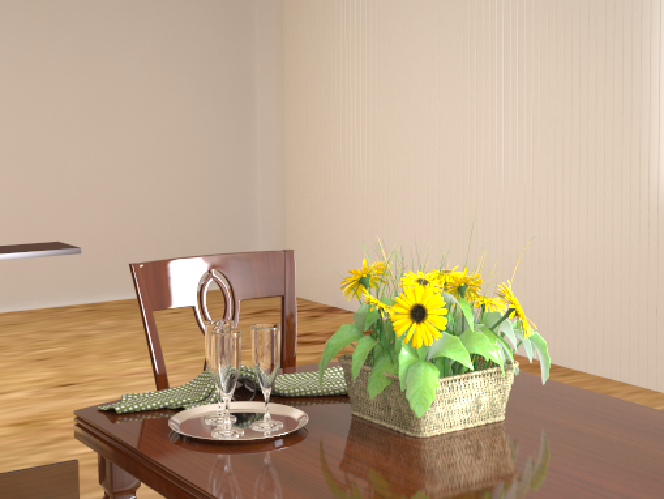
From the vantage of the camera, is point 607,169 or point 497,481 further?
point 607,169

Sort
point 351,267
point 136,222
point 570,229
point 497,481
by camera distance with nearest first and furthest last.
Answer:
1. point 497,481
2. point 570,229
3. point 351,267
4. point 136,222

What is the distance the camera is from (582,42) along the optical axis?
5.11 meters

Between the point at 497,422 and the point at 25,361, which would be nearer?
the point at 497,422

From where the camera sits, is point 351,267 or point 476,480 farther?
point 351,267

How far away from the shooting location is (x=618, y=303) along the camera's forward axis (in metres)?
5.07

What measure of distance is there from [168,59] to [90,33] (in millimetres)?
547

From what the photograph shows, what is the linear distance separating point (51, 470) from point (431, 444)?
220 cm

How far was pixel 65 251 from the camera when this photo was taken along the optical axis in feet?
11.2

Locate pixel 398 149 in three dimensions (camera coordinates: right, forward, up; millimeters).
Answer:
(366, 6332, 551)

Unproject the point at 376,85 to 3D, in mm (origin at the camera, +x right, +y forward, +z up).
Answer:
(250, 6460, 924)

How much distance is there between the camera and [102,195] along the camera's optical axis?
721 cm

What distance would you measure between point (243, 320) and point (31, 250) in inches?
128

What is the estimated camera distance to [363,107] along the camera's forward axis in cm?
658

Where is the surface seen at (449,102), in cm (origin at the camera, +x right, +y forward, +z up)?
(61, 593, 76)

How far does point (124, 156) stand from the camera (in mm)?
7261

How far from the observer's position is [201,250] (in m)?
7.63

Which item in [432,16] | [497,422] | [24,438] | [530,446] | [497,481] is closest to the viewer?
[497,481]

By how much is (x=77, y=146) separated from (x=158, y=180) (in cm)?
59

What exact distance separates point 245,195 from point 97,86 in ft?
4.17

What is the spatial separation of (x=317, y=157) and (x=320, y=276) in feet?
2.39

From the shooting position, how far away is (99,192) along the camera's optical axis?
23.6 ft

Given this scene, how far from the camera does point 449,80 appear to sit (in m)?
5.92
